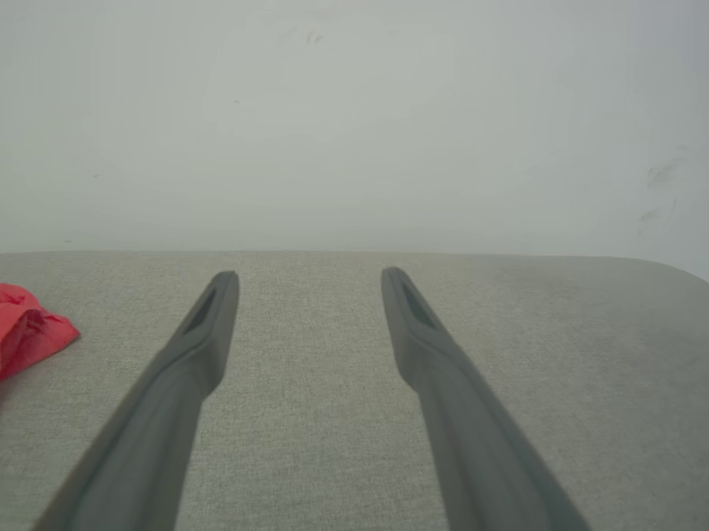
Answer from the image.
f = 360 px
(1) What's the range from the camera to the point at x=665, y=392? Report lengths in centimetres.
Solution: 31.5 cm.
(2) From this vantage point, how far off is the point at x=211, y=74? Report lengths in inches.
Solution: 18.6 in.
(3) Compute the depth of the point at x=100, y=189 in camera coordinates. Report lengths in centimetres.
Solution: 51.0 cm.
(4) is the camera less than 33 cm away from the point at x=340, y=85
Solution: No.
